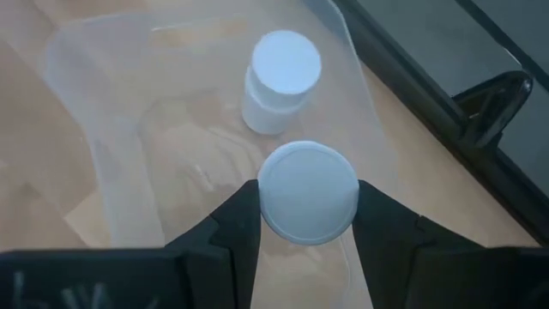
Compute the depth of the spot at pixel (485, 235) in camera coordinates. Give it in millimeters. 226 mm
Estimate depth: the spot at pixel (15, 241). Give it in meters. 0.170 m
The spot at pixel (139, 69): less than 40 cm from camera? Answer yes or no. yes
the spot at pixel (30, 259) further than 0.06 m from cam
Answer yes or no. no
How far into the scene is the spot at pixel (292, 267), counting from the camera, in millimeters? 195 mm
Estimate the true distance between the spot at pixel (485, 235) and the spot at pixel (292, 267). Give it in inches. 6.5 in
